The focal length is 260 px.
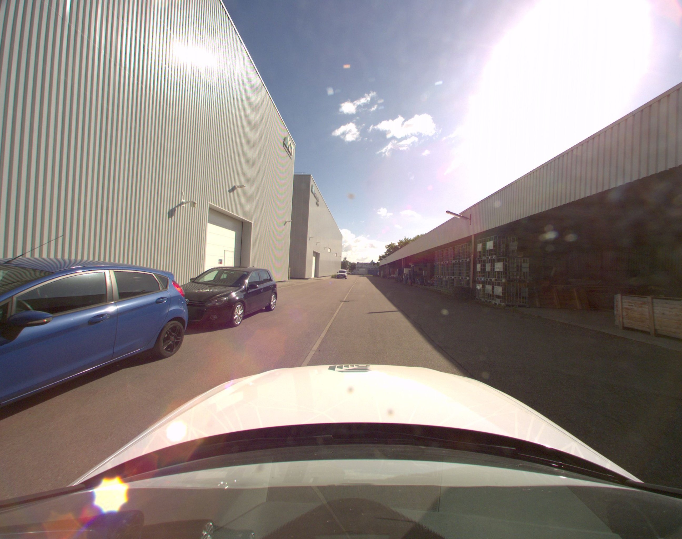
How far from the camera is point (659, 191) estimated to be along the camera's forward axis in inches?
413

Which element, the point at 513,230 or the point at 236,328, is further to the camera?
the point at 513,230

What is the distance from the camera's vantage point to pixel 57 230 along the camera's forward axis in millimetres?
6397

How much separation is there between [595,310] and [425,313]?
8653 mm

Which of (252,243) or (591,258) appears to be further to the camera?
(591,258)

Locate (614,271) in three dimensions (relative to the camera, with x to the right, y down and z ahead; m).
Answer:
(22.35, 0.26, 21.21)

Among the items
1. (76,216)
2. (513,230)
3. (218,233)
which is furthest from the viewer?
(513,230)

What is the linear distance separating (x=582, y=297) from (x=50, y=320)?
54.4 feet

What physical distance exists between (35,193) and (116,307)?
5.59 meters

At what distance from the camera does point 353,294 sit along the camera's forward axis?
17772 millimetres

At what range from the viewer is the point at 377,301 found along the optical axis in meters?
13.3

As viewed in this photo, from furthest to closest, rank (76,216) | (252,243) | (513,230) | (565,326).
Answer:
(513,230) > (252,243) > (565,326) > (76,216)

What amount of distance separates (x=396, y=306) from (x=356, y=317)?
318cm

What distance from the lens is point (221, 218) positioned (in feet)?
49.3

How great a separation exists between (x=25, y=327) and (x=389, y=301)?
39.8ft

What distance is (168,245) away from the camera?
33.1 ft

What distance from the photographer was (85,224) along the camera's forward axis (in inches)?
277

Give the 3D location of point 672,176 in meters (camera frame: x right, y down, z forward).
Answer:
(11.72, -3.23, 9.15)

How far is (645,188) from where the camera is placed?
1034cm

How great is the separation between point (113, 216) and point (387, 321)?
901 centimetres

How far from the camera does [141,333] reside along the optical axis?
3581 millimetres

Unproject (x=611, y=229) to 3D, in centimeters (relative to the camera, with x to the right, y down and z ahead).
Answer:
(1733, -246, 1661)

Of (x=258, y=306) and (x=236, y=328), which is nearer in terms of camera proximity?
(x=236, y=328)
